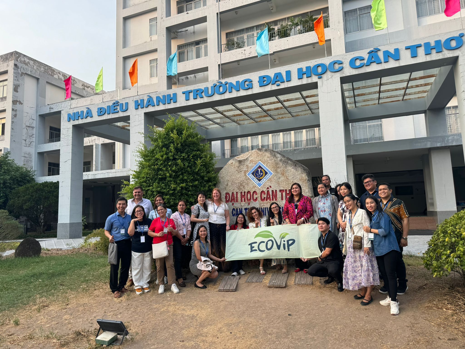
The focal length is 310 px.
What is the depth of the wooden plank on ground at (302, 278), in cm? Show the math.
Endpoints: (294, 278), (312, 278)
Physical span ≈ 32.4 cm
Span in pixels = 312 − 294 = 18 px
Distance from the camera = focal length × physical span / span in pixels = 310 × 32.4 / 18 = 558.0 cm
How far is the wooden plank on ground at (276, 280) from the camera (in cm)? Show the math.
Endpoints: (269, 279), (287, 279)
Physical span ≈ 31.9 cm
Span in pixels = 287 − 269 = 18 px
Distance from the camera = focal length × physical span / span in pixels = 310 × 31.9 / 18 = 549.4 cm
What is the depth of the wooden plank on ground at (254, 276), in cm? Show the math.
Endpoints: (247, 276), (264, 277)
Physical span ≈ 31.5 cm
Span in pixels = √((264 − 247)² + (277 − 276)²) = 17 px
Distance from the camera = focal length × physical span / span in pixels = 310 × 31.5 / 17 = 574.4 cm
